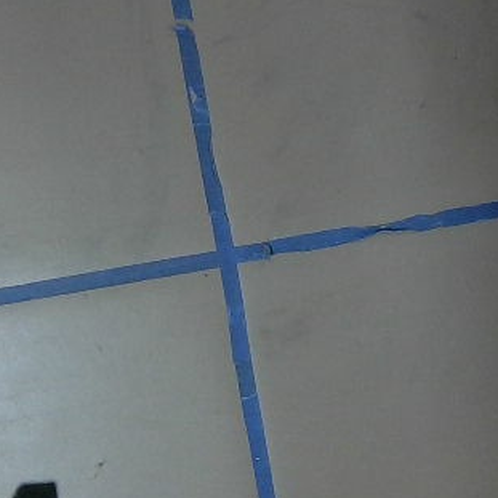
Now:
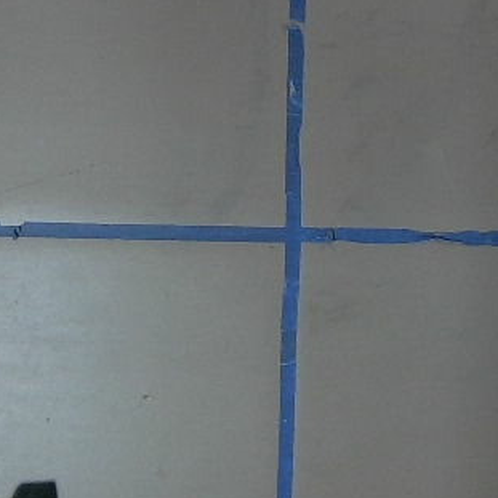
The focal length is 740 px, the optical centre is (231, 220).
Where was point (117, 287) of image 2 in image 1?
[44, 352]
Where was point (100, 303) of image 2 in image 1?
[28, 373]
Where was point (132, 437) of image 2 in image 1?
out of view
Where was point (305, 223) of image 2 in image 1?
[237, 242]
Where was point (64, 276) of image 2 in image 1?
out of view
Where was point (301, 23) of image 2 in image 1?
[189, 20]
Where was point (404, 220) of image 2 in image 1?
[344, 217]
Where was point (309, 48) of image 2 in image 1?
[204, 48]
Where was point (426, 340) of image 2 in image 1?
[393, 342]
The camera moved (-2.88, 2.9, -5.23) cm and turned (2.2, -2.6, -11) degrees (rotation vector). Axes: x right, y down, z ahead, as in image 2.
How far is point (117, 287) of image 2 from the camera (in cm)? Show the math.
Match in image 1: (44, 352)
Lens distortion: small
Corrected for the turn = (44, 352) rotated by (-2.2, 2.6, 11) degrees = (54, 345)
Parallax in x = 54 - 117 = -63 px
Pixels from centre = 54 - 231 = -177 px
Depth = (focal length × move right - pixels from centre × move ahead) / parallax = (740 × (-2.88) - (-177) × (-5.23)) / (-63) = (-2131.2 - 925.71) / (-63) = -3056.91 / (-63) = 48.5 cm
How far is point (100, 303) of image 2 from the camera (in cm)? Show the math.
Match in image 1: (28, 373)
Lens distortion: small
Corrected for the turn = (28, 373) rotated by (-2.2, 2.6, 11) degrees = (34, 362)
Parallax in x = 34 - 100 = -66 px
Pixels from centre = 34 - 231 = -197 px
Depth = (focal length × move right - pixels from centre × move ahead) / parallax = (740 × (-2.88) - (-197) × (-5.23)) / (-66) = (-2131.2 - 1030.31) / (-66) = -3161.51 / (-66) = 47.9 cm
